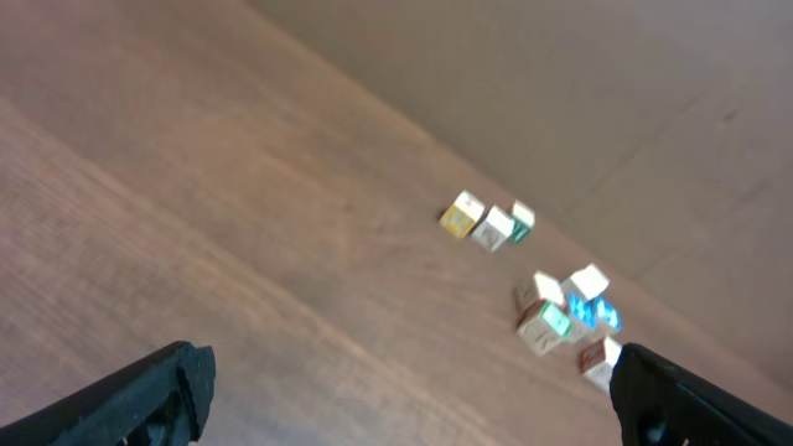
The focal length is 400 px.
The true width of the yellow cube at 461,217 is 3.0cm.
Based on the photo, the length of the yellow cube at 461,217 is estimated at 4.5cm.
